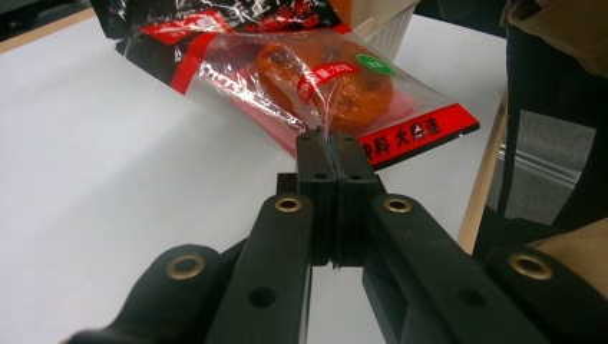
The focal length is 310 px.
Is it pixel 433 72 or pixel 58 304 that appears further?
pixel 433 72

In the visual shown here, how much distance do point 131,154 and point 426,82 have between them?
0.302 m

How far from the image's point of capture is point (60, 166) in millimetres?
250

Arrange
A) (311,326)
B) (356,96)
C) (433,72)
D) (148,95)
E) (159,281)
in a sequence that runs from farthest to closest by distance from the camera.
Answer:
(433,72) > (148,95) > (311,326) > (356,96) > (159,281)

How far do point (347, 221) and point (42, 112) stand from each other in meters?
0.340

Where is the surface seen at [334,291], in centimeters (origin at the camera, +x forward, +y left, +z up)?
(19.2, -1.9, -7.4)

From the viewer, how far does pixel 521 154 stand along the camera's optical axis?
4.317 feet

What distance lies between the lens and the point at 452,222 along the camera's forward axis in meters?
0.226

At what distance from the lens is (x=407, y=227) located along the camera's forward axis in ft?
0.221

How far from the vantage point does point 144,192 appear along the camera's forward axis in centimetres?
23.7

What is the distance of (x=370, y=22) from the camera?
0.303 metres

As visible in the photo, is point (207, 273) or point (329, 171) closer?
point (207, 273)

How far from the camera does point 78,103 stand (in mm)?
302

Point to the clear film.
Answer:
(326,106)

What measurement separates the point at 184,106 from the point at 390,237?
0.934 ft

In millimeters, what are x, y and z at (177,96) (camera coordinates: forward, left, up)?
(313, 128, 76)

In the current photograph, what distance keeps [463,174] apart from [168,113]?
0.886 ft

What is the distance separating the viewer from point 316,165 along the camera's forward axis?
9.3cm
